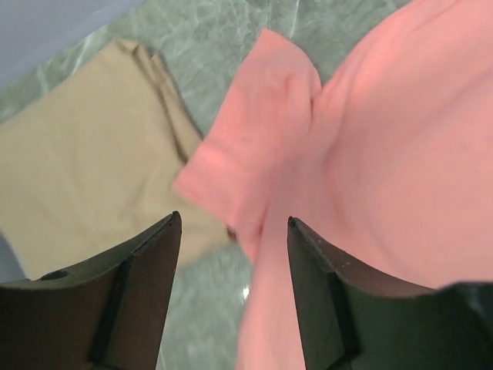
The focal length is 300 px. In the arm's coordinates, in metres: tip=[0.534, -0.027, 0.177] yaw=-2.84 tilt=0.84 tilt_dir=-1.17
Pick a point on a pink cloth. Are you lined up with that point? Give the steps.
Pink cloth: at (377, 156)
Where the gripper would land, going straight down: (258, 198)
Offset right in the picture ≈ 0.112 m
Offset up in the picture ≈ 0.041 m
Picture right, in the arm's axes = (cos(yaw), sin(yaw)) = (cos(-2.84), sin(-2.84)) = (-0.955, -0.297)
Picture up, in the arm's axes = (-sin(yaw), cos(yaw)) = (0.297, -0.955)
Move = offset right × picture right + offset up × picture up = 0.112 × (-0.955, -0.297) + 0.041 × (0.297, -0.955) = (-0.095, -0.072) m
New position = tip + move = (0.534, -0.027) + (-0.095, -0.072) = (0.439, -0.099) m
Distance to move = √((-0.095)² + (-0.072)²) = 0.119 m
Lined up (within 0.02 m)? 0.119 ≥ 0.02, so no
